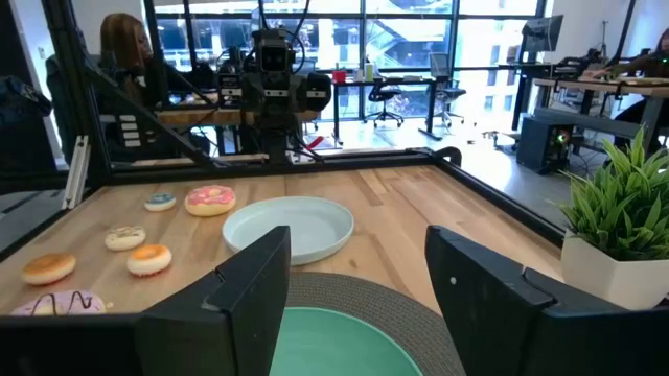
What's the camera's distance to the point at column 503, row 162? In camera coordinates, the point at column 503, row 162 has a depth of 344.9 centimeters.
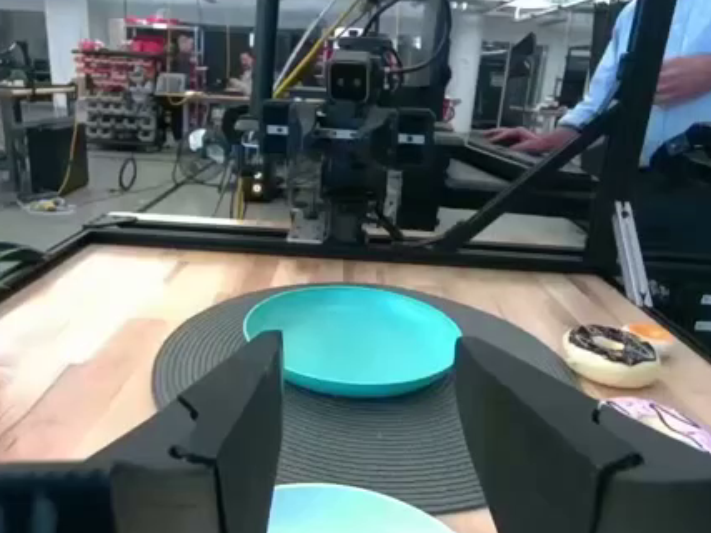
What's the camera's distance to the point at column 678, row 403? In camera coordinates, the point at column 678, row 403 has a depth of 50.0 centimeters.
